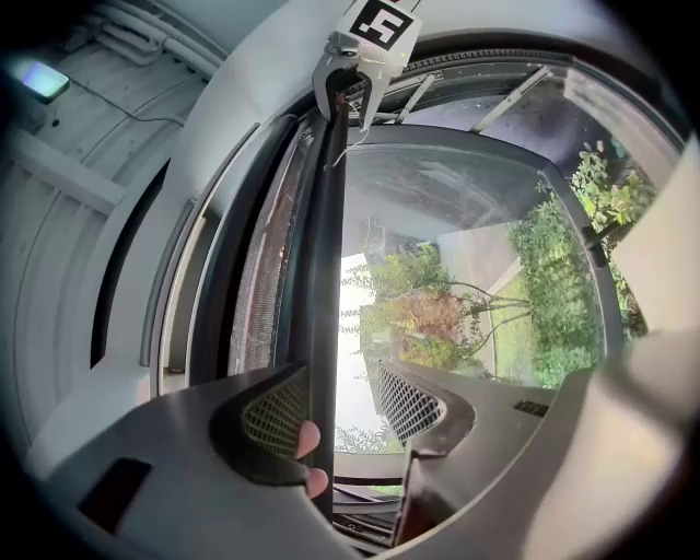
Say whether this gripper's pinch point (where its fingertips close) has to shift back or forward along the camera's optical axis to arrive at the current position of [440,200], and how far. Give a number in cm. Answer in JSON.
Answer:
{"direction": "forward", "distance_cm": 19.5}

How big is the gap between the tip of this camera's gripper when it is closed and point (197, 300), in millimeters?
191

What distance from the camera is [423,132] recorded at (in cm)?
32.6

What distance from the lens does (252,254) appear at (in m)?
0.169

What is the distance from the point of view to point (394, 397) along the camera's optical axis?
9.1 centimetres

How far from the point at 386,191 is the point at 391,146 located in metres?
0.186

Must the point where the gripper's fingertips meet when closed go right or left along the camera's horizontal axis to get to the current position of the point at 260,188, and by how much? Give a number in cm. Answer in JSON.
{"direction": "left", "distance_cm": 13.9}

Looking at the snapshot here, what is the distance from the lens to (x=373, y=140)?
14.15 inches

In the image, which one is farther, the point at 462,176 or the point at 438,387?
the point at 462,176

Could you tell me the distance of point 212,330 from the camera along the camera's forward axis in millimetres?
148

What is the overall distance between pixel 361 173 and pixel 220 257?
34.1 cm

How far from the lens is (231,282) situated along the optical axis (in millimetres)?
170

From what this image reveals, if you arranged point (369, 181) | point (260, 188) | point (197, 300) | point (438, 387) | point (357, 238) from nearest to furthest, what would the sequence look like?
point (438, 387) → point (197, 300) → point (260, 188) → point (357, 238) → point (369, 181)

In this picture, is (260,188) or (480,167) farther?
(480,167)

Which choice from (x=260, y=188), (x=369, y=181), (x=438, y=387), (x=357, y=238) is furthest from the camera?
(x=369, y=181)

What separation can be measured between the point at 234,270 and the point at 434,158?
1.701ft

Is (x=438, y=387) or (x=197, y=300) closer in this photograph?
(x=438, y=387)

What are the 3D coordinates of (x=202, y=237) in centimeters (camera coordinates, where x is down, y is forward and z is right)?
(-21.8, 68.7, -74.9)

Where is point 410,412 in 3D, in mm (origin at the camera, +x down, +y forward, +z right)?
(75, 76, 36)

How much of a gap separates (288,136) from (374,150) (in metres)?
0.226

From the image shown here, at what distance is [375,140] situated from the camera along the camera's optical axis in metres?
0.359

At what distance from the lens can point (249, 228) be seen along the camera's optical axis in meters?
0.196

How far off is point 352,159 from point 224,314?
0.436 meters

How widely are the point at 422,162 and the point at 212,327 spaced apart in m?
0.532

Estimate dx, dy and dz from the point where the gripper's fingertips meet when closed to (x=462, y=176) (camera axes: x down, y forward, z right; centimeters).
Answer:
(-31.3, 21.9, 27.9)

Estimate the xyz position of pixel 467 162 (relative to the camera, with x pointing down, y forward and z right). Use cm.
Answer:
(-32.8, 34.5, 33.4)

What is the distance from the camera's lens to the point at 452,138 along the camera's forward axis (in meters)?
0.322
